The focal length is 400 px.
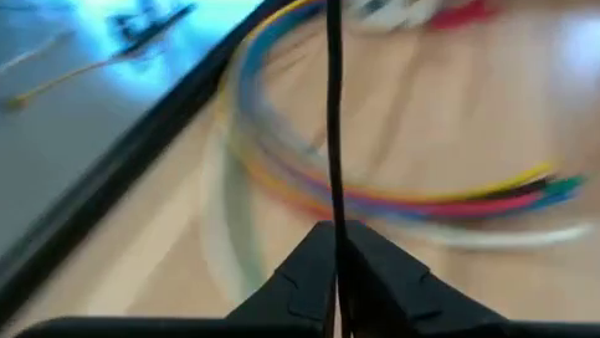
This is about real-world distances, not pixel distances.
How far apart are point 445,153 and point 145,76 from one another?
86.65 inches

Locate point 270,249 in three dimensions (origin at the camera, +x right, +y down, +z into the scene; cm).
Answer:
(-1.5, 4.0, 20.0)

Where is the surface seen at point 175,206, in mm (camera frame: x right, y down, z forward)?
(-72, 22, 230)

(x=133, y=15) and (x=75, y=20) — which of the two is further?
(x=75, y=20)

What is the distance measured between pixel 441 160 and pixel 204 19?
2.753 metres

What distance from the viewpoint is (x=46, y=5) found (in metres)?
3.393

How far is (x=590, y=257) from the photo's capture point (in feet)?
0.569

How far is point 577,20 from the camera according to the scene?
0.327 meters

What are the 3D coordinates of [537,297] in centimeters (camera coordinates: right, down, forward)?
(9.6, 5.2, 16.4)

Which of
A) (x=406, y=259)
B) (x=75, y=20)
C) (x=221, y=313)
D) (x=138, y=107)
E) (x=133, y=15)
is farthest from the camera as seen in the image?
(x=75, y=20)

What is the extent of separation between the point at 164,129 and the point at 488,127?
212 millimetres

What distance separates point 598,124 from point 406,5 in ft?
0.555

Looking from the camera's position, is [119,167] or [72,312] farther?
[119,167]

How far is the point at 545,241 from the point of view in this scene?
0.595ft

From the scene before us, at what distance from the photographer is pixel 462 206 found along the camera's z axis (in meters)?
0.190

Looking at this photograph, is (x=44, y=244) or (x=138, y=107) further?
(x=138, y=107)

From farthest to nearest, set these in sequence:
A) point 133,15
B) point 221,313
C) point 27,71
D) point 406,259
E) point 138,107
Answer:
point 133,15 → point 27,71 → point 138,107 → point 221,313 → point 406,259

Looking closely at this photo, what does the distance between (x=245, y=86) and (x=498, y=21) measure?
22.5 centimetres

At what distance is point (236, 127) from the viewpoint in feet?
0.869

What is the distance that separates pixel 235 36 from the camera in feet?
1.170

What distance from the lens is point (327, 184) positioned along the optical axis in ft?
0.717

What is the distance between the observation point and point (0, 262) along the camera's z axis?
19.6cm

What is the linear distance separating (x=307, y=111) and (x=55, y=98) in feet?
7.485
